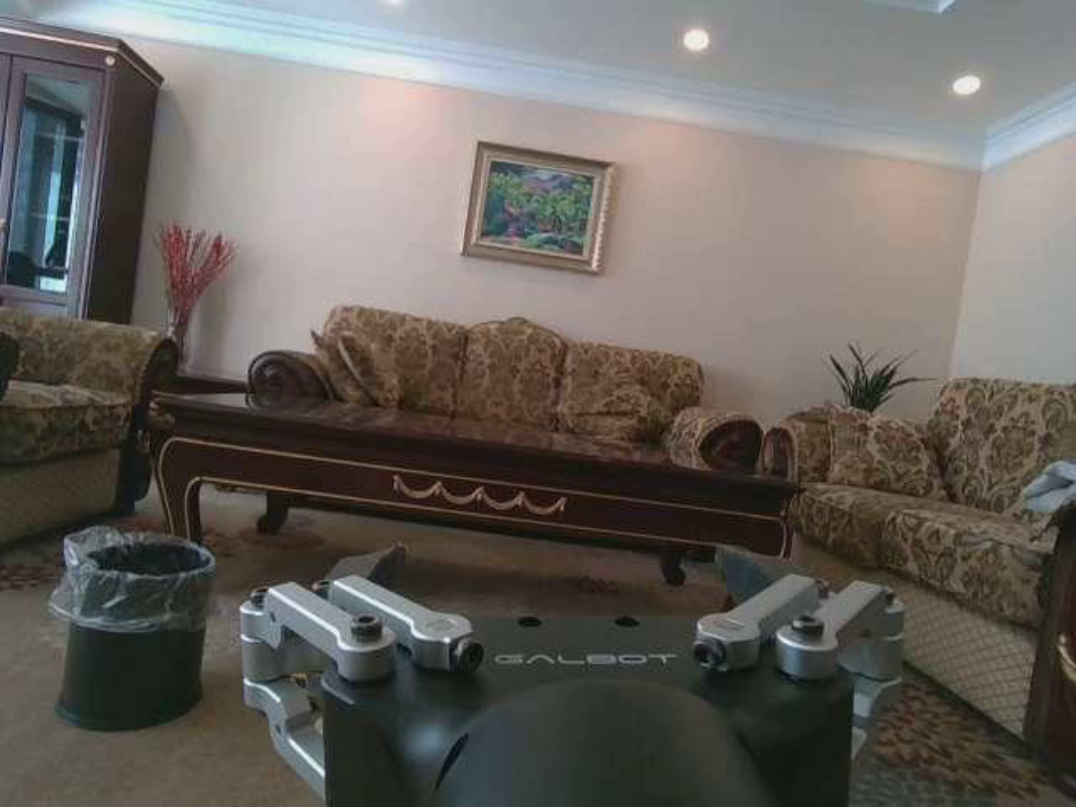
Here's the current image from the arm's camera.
End to end, the trash bin spans about 0.3 m.
Of the table and the trash bin, the camera is farther from the table.
